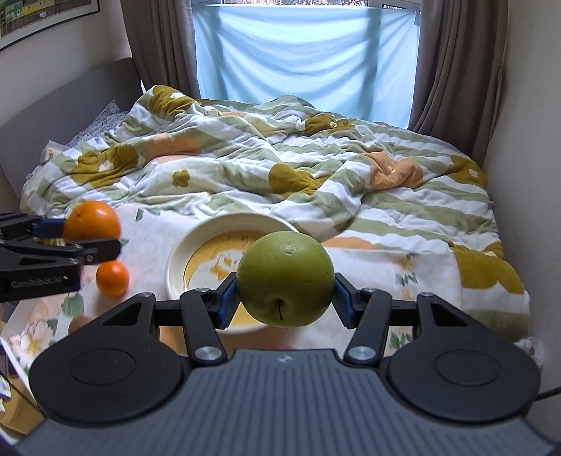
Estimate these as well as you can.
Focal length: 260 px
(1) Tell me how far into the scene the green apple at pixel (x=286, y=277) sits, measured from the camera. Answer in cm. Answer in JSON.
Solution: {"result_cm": 10.9}
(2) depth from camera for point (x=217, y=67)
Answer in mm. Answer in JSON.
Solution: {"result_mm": 1427}
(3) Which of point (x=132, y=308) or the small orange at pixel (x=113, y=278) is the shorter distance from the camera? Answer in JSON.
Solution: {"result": "point (x=132, y=308)"}
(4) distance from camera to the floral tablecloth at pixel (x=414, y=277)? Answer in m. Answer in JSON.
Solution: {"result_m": 0.346}
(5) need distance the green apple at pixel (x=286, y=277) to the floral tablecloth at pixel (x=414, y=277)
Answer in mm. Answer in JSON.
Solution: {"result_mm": 312}
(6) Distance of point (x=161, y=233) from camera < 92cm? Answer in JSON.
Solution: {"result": true}
